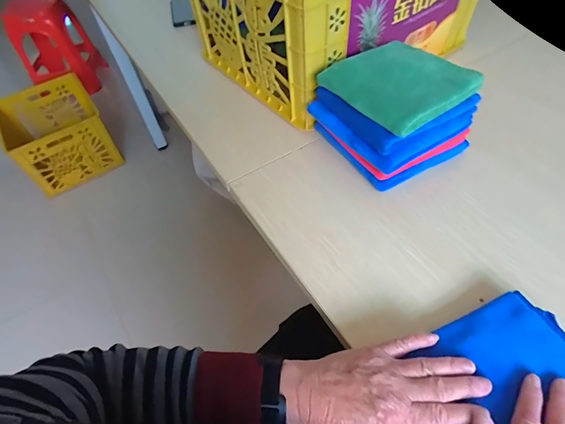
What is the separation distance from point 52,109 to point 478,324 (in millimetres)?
2339

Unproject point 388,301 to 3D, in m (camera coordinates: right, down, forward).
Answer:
(0.125, 0.105, 0.407)

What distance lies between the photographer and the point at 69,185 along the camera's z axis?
1.78 m

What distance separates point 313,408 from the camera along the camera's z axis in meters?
0.31

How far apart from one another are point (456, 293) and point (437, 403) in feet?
0.47

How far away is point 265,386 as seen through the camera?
308 mm

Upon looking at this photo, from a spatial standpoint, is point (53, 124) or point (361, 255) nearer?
point (361, 255)

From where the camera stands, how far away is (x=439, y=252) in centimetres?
43.4

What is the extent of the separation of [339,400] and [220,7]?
2.160 feet

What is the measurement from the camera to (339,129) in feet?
1.66

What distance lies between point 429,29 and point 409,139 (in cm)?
34.6

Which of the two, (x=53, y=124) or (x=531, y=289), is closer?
(x=531, y=289)

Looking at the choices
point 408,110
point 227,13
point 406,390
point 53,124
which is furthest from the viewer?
point 53,124

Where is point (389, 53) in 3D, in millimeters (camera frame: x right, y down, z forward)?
(160, -235, 514)

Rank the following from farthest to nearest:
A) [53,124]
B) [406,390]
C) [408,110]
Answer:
1. [53,124]
2. [408,110]
3. [406,390]

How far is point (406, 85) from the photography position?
45.6cm

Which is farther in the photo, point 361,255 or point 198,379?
point 361,255

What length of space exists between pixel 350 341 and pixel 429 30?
597 millimetres

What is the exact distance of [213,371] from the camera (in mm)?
327

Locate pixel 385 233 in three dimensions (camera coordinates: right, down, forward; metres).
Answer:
(0.139, 0.029, 0.466)

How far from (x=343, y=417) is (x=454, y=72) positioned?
44.5 cm

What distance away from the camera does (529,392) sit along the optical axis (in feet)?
0.99

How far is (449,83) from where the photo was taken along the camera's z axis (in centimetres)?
45.7
